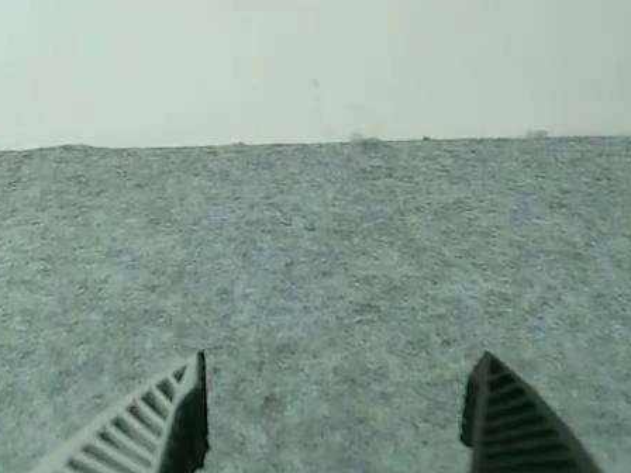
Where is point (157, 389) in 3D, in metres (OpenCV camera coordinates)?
(-0.028, 0.027, 0.109)

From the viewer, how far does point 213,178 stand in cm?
38.6

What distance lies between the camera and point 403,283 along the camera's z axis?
0.996 ft

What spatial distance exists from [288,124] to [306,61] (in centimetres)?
4.3

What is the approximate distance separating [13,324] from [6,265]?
0.153ft

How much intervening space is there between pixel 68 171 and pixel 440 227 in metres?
0.224

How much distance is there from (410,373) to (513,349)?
4.7 centimetres

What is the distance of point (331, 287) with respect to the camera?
0.298 meters

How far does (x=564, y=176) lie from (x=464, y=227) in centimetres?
9.5

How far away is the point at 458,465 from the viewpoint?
21.7 centimetres

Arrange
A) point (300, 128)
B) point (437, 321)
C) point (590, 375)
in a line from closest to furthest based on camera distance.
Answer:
point (590, 375)
point (437, 321)
point (300, 128)

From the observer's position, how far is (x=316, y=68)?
40.2 cm

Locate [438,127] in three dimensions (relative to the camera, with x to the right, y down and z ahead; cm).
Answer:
(8.2, -7.3, 43.6)

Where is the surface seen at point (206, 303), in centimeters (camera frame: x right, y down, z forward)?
(-5.0, 3.0, 28.5)

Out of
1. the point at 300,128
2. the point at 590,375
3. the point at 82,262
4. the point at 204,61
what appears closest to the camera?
the point at 590,375

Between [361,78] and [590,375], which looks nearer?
[590,375]

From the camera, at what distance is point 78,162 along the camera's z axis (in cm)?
39.1

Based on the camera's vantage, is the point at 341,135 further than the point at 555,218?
Yes

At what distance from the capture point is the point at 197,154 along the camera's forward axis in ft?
1.354

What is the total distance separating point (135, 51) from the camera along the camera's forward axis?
383 mm

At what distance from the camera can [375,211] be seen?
0.360m

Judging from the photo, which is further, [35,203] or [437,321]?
[35,203]

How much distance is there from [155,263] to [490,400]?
0.760ft
